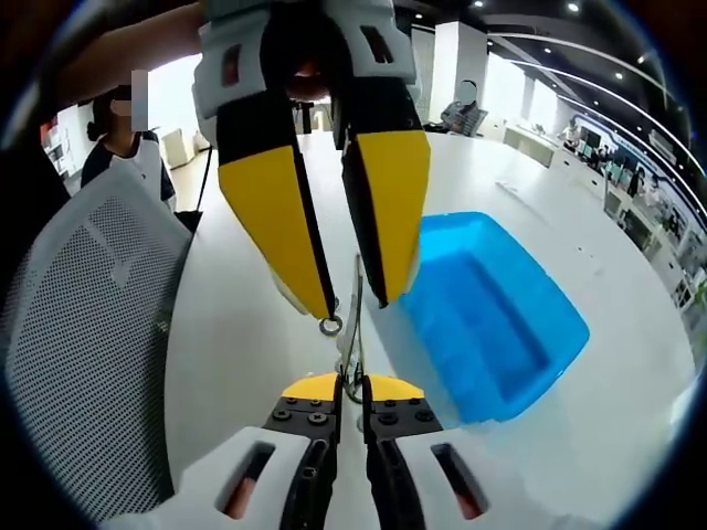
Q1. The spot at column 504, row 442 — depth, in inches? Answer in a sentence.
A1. The estimated depth of the spot at column 504, row 442 from the camera is 4 inches.

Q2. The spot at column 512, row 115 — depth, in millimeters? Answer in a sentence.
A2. The spot at column 512, row 115 sits 3304 millimeters from the camera.

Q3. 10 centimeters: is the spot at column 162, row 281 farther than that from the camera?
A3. yes

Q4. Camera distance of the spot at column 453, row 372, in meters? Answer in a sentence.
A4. The estimated depth of the spot at column 453, row 372 from the camera is 0.12 meters.

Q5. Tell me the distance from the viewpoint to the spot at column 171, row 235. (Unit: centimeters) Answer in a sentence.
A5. Along the camera's viewing axis, the spot at column 171, row 235 is 23 centimeters out.

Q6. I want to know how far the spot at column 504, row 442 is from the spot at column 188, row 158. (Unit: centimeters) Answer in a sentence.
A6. The vector from the spot at column 504, row 442 to the spot at column 188, row 158 has a length of 448 centimeters.

